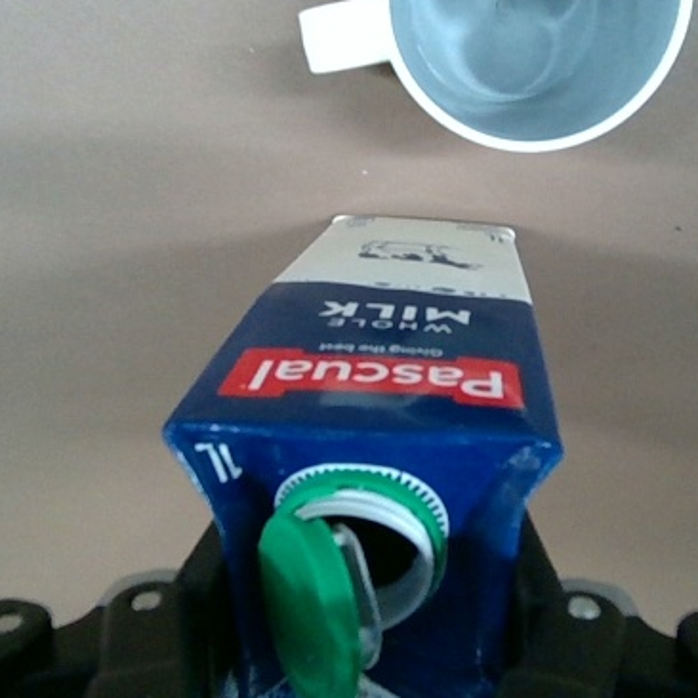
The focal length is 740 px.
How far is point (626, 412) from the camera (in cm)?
33.5
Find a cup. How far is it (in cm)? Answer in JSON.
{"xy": [529, 8], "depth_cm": 27.7}
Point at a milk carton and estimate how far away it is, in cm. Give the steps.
Pixel: (365, 437)
Opposite edges: (194, 477), (548, 471)
Size in the image = √((548 − 194)² + (477 − 471)²) = 354 px
Actual size ≈ 5.6 cm
Depth = focal length × actual size ÷ size in the image = 740 × 5.6 ÷ 354 = 11.7 cm
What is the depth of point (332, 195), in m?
0.305
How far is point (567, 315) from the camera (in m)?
0.320
